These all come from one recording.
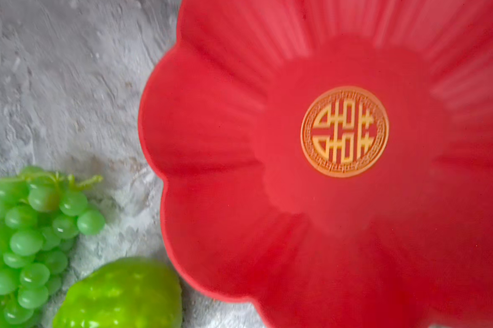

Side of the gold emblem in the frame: right.
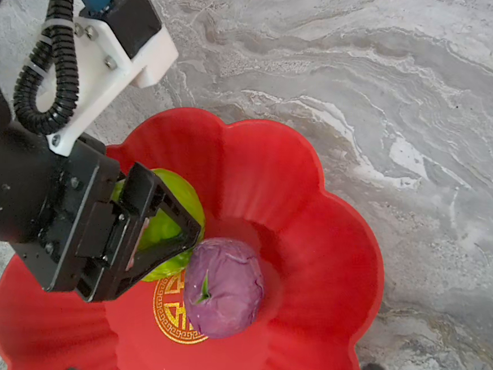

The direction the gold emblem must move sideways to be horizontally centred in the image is right.
